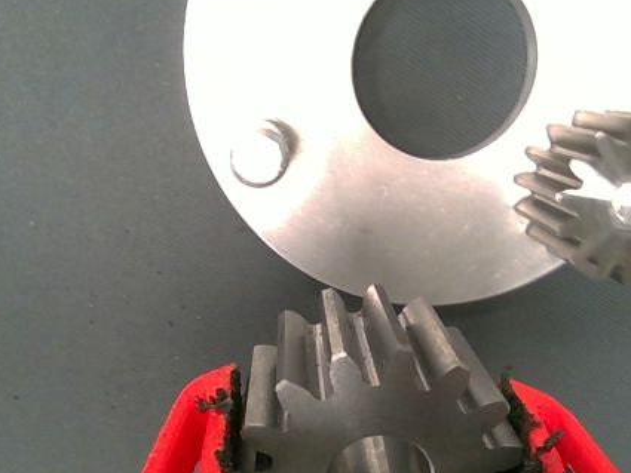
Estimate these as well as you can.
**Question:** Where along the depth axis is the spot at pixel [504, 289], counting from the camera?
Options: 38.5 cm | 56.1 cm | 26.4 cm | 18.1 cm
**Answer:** 18.1 cm

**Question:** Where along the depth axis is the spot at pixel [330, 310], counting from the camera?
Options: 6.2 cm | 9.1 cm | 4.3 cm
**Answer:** 9.1 cm

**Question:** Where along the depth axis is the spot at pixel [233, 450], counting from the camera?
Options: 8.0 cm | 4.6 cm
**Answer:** 8.0 cm

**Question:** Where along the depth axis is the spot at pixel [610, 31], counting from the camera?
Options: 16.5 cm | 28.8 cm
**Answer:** 16.5 cm

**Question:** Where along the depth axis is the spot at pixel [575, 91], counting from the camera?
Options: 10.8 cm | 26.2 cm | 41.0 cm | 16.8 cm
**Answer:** 16.8 cm

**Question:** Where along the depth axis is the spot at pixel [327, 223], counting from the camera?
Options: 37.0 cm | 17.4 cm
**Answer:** 17.4 cm

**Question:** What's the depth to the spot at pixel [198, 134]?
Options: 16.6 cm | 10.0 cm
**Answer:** 16.6 cm

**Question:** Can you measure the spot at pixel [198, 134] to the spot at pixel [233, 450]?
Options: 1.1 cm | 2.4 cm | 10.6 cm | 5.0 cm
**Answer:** 10.6 cm

